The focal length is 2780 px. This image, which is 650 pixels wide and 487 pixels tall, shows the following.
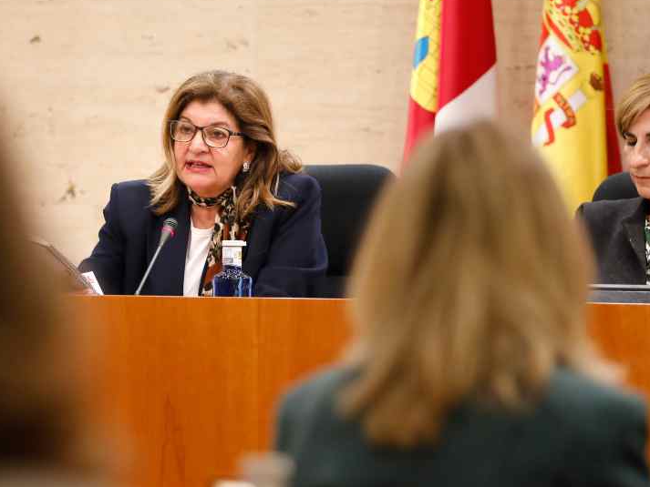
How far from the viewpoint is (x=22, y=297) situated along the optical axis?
5.37 feet

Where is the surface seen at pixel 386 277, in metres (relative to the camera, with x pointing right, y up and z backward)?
(0.07, -0.04, -3.21)

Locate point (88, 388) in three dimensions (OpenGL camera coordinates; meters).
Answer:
(-0.15, -0.09, -1.74)

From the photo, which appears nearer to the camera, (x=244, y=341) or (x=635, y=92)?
(x=244, y=341)

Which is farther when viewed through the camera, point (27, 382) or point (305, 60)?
point (305, 60)

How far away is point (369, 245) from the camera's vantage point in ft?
10.9

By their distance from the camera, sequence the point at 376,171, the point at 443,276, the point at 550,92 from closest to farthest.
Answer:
the point at 443,276
the point at 376,171
the point at 550,92

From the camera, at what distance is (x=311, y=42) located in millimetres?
11201

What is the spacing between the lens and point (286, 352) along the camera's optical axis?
6.10 metres

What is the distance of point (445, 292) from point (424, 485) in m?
0.22

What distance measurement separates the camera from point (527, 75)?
432 inches

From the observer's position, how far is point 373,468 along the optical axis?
3141 mm

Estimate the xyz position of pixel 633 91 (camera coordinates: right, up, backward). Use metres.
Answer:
(0.94, 0.46, -8.43)

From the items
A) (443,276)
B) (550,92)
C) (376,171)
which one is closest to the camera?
(443,276)

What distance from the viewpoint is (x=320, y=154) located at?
1121 cm

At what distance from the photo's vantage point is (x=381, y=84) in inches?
438

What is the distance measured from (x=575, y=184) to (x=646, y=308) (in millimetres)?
3998

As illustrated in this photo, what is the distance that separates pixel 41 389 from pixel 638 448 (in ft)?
5.16

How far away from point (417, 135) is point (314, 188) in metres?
1.99

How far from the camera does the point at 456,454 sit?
10.1ft

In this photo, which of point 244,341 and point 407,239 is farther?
point 244,341

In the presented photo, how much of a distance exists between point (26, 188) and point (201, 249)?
22.0 ft

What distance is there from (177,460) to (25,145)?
5.51 metres
